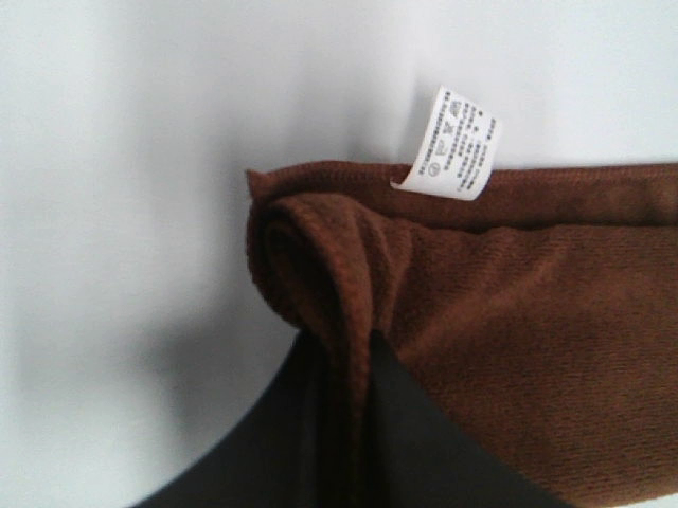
Input: Range to pixel column 408, row 135?
Output: 0.167 metres.
Input: Less than 0.07 metres from the camera: is that where pixel column 82, row 395 is? (yes/no)
Output: No.
Input: Need depth of pixel column 529, row 253 from the camera.
Output: 0.159 metres.
Input: What depth does the camera see pixel column 270, row 326 at?
Output: 0.159 metres.
Input: delta depth pixel column 108, row 56 vs pixel column 506, row 471?
Output: 0.078 metres.
